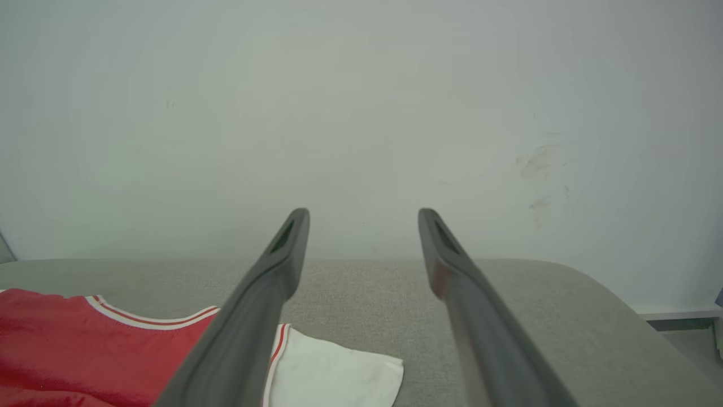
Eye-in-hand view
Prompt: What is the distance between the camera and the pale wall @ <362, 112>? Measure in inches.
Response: Approximately 20.9 inches.

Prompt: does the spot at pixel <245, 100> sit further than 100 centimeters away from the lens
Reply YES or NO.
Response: NO

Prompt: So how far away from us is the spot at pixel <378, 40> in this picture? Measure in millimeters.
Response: Estimated at 486 millimeters.

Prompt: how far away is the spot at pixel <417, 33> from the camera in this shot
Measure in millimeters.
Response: It's about 477 millimeters away.

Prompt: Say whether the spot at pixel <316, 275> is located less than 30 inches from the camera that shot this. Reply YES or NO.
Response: YES

